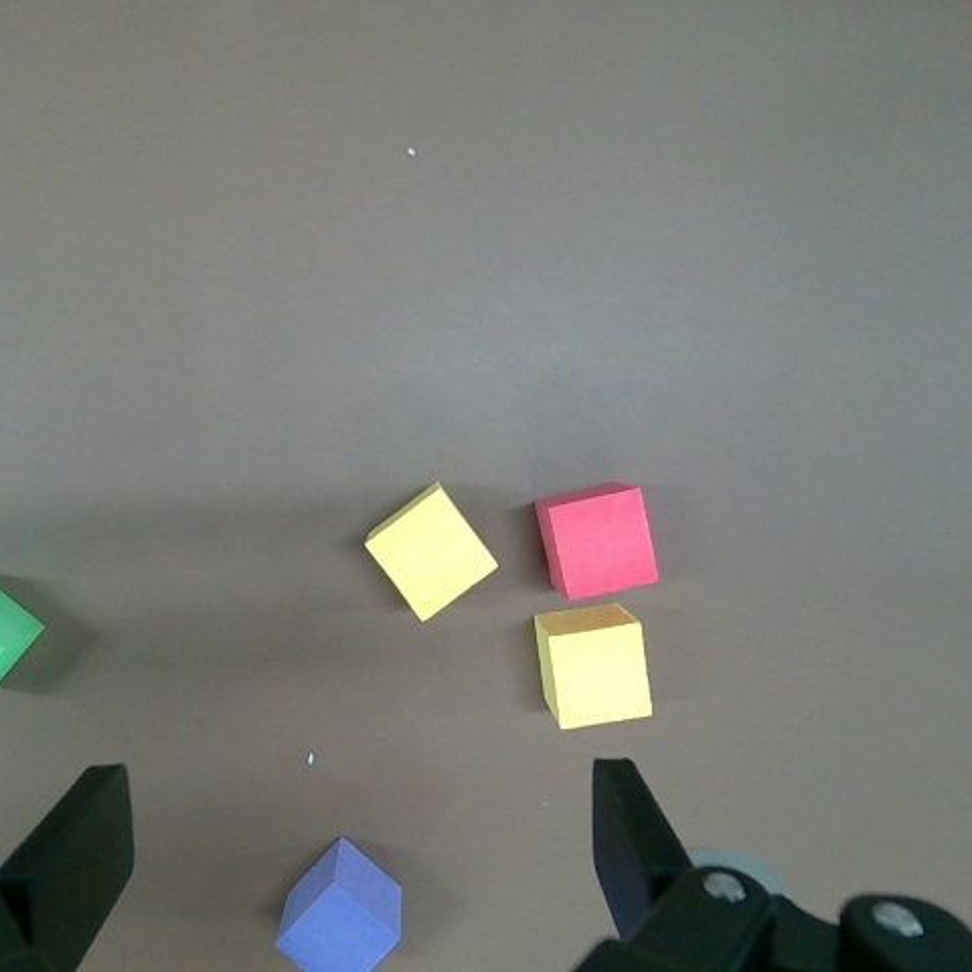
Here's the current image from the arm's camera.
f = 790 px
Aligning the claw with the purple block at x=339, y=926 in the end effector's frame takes four centimetres left and twenty-seven centimetres down.
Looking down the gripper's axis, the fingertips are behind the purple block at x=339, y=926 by thirty-two centimetres.
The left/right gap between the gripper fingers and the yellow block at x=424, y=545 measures two centimetres right.
